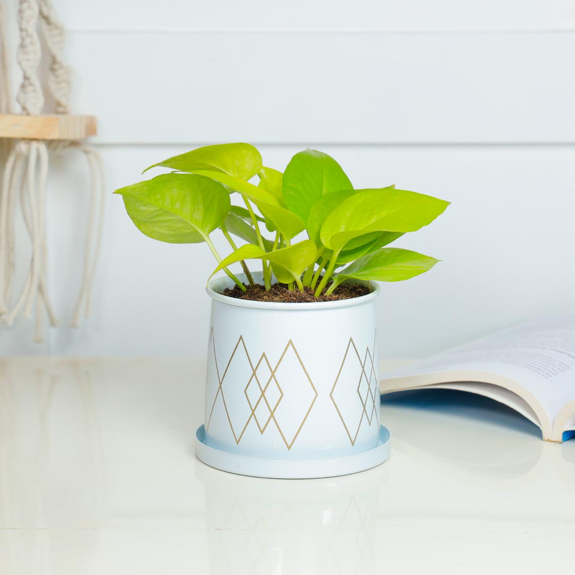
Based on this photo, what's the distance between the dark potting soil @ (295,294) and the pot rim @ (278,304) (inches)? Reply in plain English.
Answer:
Just about 1.1 inches.
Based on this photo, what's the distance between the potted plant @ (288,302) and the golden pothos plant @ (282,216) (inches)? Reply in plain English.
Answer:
Just about 2.2 inches.
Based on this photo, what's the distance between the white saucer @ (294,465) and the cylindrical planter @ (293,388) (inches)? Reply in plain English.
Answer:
Just about 2.0 inches.
